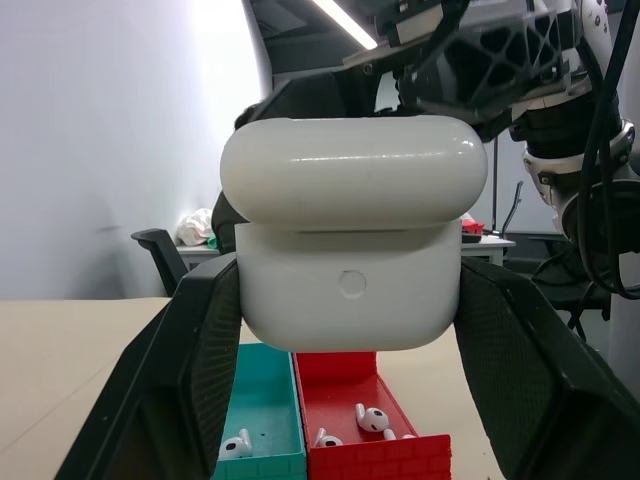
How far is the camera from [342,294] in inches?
3.36

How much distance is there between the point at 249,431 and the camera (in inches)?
10.85

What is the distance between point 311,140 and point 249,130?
0.51 inches

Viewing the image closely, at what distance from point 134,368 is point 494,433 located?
0.214ft

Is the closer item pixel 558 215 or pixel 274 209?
pixel 274 209

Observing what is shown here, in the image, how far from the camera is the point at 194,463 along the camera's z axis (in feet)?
0.21

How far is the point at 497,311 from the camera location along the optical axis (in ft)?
0.24

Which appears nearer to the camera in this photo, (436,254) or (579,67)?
(436,254)

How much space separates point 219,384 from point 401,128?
5.9 cm

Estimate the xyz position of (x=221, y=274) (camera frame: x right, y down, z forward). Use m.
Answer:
(-0.020, 0.007, 0.082)

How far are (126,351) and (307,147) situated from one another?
4.7 cm

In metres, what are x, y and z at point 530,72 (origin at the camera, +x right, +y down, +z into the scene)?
(0.067, -0.053, 0.122)

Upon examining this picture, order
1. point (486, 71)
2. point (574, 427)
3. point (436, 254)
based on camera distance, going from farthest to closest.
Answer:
point (486, 71) > point (436, 254) > point (574, 427)

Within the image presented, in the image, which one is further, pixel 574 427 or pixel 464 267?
pixel 464 267

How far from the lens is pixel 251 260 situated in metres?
0.09

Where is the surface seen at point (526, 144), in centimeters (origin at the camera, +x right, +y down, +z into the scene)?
(16.1, -7.4, 30.1)

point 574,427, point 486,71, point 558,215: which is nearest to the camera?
point 574,427

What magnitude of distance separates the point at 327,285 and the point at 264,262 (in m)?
0.01

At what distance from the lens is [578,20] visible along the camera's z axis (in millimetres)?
156

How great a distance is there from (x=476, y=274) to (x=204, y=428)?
61mm

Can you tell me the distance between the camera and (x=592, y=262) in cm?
29.1

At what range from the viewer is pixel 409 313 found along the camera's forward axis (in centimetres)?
8.4

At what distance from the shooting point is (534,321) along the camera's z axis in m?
0.06
